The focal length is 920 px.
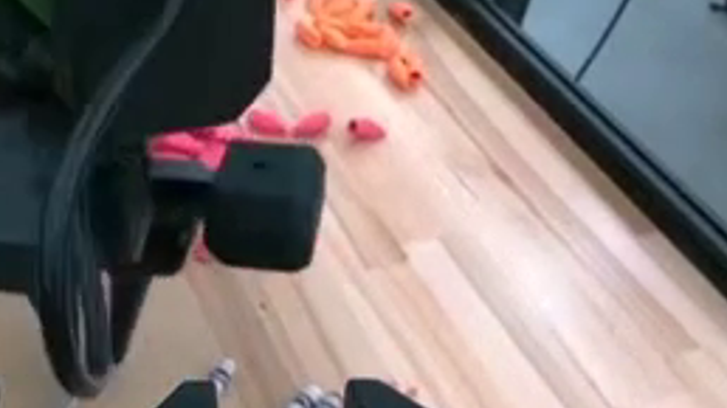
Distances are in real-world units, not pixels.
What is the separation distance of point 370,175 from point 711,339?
19.5 centimetres

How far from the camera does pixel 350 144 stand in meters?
0.549

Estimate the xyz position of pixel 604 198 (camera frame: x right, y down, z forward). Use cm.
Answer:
(13.7, -0.2, 56.4)

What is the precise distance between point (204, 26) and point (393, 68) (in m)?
0.380

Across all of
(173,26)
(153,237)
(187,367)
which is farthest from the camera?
(187,367)

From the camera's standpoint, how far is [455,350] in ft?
1.457

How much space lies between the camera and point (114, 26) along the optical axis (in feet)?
0.747

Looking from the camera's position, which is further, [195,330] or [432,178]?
[432,178]

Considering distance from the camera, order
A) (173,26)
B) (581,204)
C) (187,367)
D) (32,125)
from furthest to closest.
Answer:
1. (581,204)
2. (187,367)
3. (32,125)
4. (173,26)

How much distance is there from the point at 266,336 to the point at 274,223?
0.117m

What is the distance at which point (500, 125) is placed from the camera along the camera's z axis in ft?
1.971

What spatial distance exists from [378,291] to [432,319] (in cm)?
2.9

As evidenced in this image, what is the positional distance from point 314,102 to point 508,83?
5.69 inches

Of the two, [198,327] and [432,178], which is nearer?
[198,327]

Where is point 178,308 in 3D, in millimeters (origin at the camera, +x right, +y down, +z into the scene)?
(-87, 49, 422)

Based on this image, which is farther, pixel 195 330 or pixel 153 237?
pixel 195 330

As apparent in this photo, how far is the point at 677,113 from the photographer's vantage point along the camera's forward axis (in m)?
2.304

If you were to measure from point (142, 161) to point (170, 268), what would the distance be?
57mm

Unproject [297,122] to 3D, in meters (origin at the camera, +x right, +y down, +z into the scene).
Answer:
(-0.041, -0.048, 0.552)

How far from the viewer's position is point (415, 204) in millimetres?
521

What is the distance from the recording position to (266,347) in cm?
41.7

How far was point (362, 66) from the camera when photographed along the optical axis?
61.9 centimetres

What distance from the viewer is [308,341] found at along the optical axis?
0.426m
